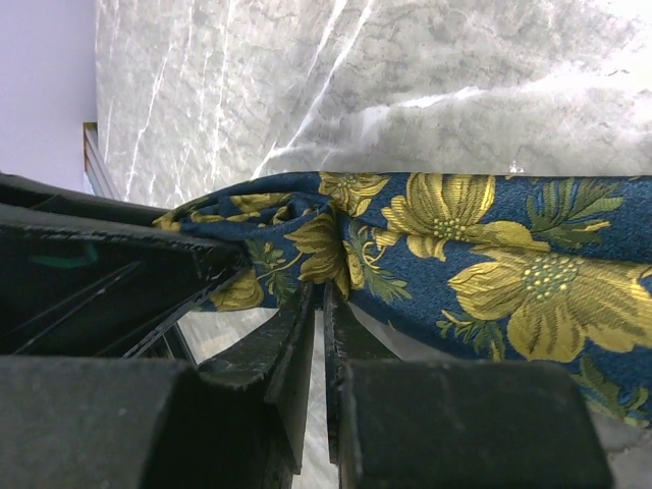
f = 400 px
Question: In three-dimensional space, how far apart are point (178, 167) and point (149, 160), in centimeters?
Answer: ~7.1 cm

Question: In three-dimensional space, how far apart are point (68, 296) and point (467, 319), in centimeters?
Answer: ~11.5 cm

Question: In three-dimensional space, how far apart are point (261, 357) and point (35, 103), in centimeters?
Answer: ~54.6 cm

